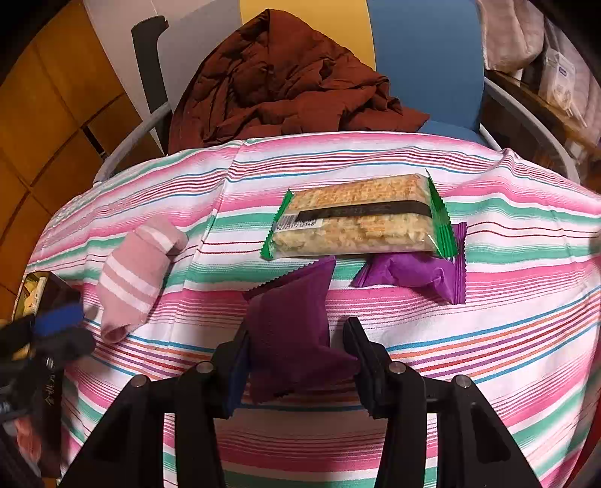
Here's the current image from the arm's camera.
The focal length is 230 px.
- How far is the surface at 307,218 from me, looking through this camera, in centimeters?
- It's about 13.3 cm away.
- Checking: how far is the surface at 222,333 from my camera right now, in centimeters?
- 13.0 cm or so.
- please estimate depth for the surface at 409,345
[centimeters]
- 10.9 cm.
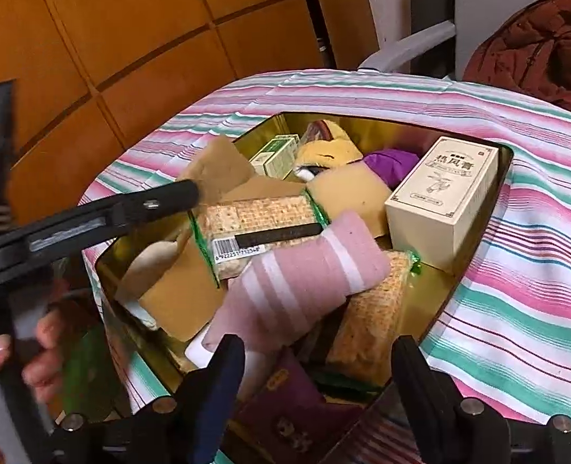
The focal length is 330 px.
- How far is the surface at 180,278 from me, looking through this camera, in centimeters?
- It's about 21.4 cm away.
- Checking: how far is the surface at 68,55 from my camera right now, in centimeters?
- 56.4 cm or so.
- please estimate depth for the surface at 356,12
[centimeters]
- 110.8 cm.
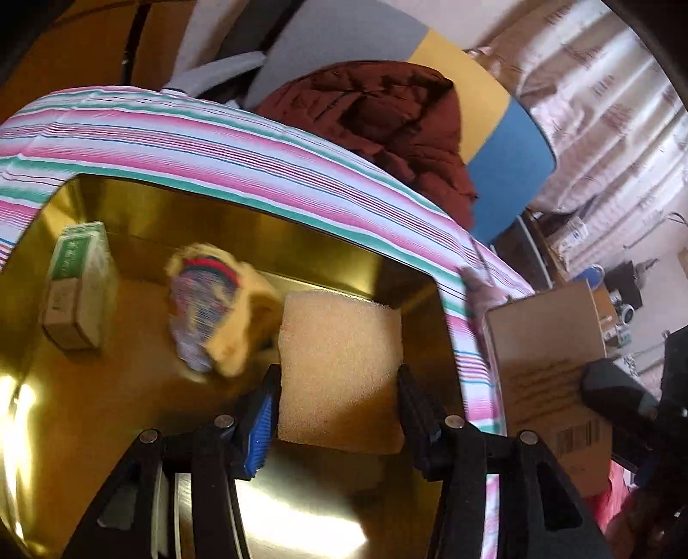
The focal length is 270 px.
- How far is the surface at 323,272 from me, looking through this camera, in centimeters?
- It's about 17.5 cm away.
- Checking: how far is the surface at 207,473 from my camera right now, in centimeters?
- 5.2 cm or so.
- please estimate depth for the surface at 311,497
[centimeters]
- 11.7 cm.
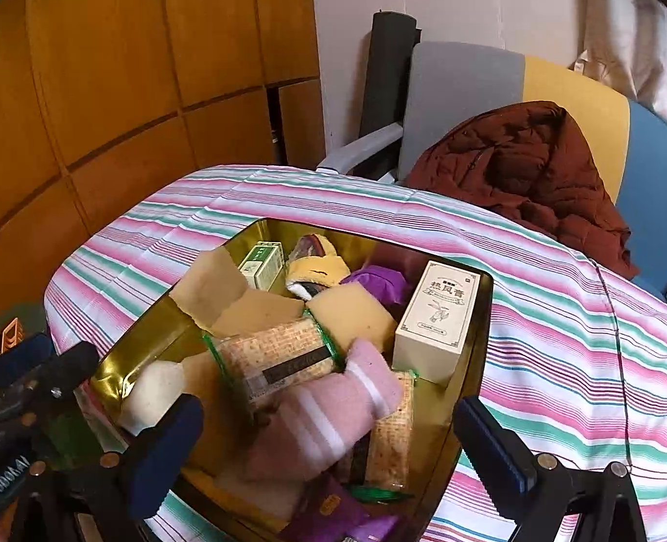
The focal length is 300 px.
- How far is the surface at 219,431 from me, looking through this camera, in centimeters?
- It's about 16.4 cm away.
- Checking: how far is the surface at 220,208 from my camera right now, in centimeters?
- 49.7 cm or so.
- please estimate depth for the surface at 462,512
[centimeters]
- 13.8 cm.
